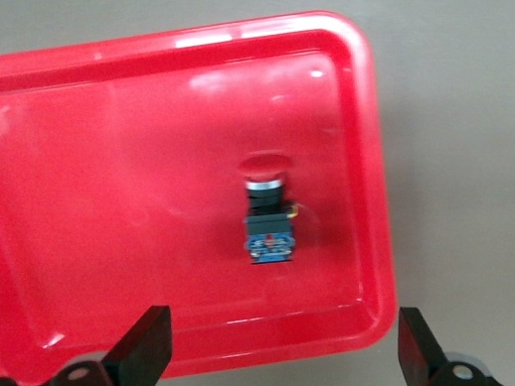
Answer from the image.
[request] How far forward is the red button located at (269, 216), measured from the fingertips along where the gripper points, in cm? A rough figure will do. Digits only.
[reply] 12
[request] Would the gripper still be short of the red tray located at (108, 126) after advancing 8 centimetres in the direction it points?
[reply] Yep
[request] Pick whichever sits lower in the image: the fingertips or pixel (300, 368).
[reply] Pixel (300, 368)
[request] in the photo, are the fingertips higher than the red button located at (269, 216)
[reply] Nope
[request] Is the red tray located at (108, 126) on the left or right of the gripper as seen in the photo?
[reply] left
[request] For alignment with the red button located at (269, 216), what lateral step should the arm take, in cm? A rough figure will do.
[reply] 2 left
